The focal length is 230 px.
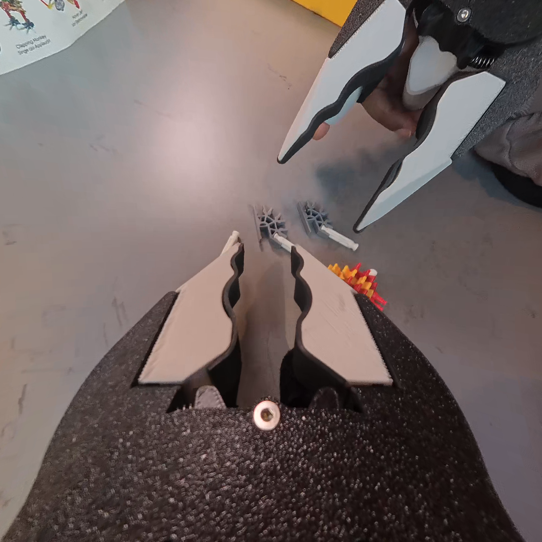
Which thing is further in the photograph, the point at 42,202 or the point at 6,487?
the point at 42,202

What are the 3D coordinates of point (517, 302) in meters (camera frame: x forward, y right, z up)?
(0.200, 0.216, -0.028)

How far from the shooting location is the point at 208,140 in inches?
7.84

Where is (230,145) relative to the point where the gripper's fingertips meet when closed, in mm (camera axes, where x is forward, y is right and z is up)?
(49, -36, 97)

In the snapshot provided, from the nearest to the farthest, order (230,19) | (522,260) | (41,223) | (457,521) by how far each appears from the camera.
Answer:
(457,521)
(41,223)
(522,260)
(230,19)

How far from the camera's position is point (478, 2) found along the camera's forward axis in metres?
0.114

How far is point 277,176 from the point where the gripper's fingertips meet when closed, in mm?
84

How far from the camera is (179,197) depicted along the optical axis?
6.93 inches

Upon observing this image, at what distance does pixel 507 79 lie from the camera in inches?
4.71

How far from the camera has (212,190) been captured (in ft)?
0.602

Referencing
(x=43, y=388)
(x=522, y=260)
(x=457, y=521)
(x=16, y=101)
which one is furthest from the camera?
(x=522, y=260)

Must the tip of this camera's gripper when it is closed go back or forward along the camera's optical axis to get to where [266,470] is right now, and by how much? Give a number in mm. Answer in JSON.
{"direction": "back", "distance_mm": 109}

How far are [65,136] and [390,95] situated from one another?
25.3cm

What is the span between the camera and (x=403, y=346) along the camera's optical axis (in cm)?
7.3

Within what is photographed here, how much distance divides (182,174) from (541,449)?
0.332 meters

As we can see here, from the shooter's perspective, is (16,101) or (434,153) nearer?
(434,153)

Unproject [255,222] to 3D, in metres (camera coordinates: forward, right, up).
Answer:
(0.181, -0.012, 0.039)

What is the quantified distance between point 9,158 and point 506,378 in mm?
401

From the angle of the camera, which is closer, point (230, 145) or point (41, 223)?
point (41, 223)

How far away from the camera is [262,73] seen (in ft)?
0.791

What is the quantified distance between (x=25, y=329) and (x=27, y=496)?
0.265 feet

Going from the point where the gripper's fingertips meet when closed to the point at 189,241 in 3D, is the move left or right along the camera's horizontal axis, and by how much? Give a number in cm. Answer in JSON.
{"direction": "left", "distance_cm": 6.0}

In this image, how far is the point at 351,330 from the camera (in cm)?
7.9

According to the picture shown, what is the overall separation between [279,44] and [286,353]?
335 mm

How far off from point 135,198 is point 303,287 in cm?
14.7

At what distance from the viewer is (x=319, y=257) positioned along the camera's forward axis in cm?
18.1

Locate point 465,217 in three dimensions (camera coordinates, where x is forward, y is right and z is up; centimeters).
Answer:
(22.3, 19.0, 5.2)
